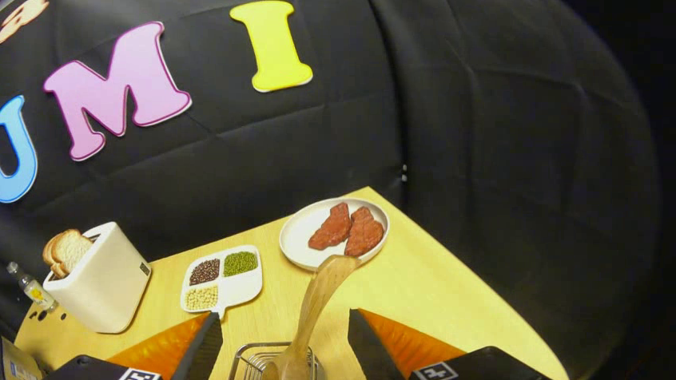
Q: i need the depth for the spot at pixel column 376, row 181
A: 84 centimeters
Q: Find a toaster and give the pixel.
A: column 100, row 287
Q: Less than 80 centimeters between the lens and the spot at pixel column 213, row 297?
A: yes
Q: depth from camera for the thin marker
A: thin marker not found
